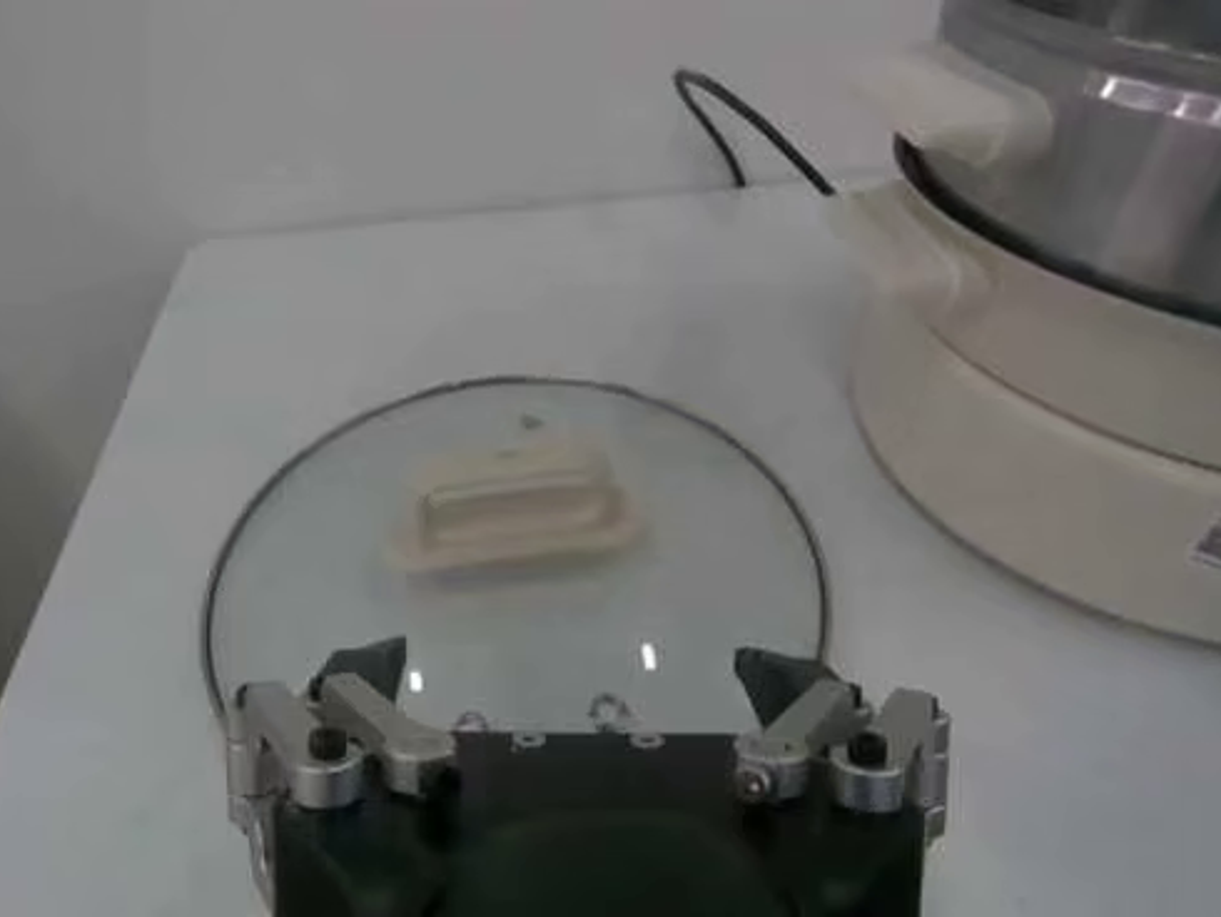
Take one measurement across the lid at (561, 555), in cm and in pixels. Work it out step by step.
Physical span ≈ 27.5 cm
Opposite edges: (230, 541), (820, 566)
Span in pixels = √((820 - 230)² + (566 - 541)²) = 591 px
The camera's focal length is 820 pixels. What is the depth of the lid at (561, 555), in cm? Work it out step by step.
Distance from the camera = focal length · physical span / span in pixels = 820 · 27.5 / 591 = 38.2 cm
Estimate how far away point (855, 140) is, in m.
0.67
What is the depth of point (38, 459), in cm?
72.9
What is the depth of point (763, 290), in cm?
54.4
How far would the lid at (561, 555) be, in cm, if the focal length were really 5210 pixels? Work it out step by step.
Distance from the camera = focal length · physical span / span in pixels = 5210 · 27.5 / 591 = 242.4 cm
